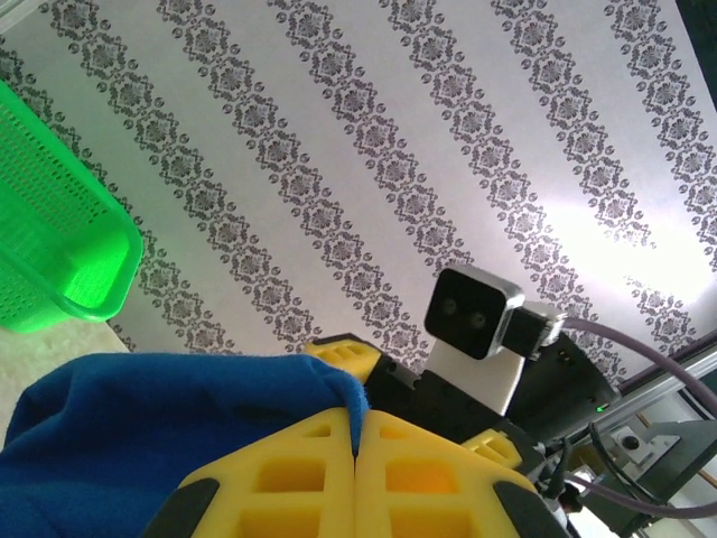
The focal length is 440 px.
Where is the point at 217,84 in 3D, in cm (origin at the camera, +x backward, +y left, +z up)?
(-62.9, 19.1, 27.0)

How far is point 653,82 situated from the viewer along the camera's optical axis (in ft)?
2.131

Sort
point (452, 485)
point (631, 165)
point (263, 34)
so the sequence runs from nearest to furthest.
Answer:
point (452, 485), point (263, 34), point (631, 165)

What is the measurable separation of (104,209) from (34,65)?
0.722 ft

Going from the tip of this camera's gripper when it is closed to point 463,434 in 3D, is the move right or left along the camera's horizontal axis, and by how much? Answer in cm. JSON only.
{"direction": "right", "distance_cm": 5.7}

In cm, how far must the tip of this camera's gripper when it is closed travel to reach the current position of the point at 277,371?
2.2

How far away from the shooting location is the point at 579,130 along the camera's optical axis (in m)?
0.664

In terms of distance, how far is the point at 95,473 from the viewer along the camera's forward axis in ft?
0.357

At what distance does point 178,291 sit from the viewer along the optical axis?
0.698 metres

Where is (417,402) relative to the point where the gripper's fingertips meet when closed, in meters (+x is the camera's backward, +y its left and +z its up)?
(-0.148, -0.036, -0.037)

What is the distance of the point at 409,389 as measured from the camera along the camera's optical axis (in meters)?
0.251

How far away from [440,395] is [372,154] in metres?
0.488

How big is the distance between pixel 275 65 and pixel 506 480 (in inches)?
26.11

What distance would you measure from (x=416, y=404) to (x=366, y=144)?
0.492m

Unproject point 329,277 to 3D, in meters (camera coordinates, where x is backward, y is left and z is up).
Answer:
(-0.703, 0.034, -0.007)

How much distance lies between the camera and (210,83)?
62.9 cm

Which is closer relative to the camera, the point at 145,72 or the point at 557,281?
the point at 145,72

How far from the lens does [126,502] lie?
0.344 feet

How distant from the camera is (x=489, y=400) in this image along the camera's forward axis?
0.231 metres

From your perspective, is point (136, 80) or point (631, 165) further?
point (631, 165)

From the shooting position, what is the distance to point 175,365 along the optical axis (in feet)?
0.350

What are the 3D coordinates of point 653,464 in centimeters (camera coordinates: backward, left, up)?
(-69.7, -48.4, -30.7)

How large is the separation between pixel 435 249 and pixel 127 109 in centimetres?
50.4

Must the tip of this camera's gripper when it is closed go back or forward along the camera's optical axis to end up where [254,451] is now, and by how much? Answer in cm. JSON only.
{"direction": "back", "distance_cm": 2.1}

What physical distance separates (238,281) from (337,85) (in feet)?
1.091

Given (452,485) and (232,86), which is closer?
(452,485)

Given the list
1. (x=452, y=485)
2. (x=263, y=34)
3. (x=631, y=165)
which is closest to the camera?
(x=452, y=485)
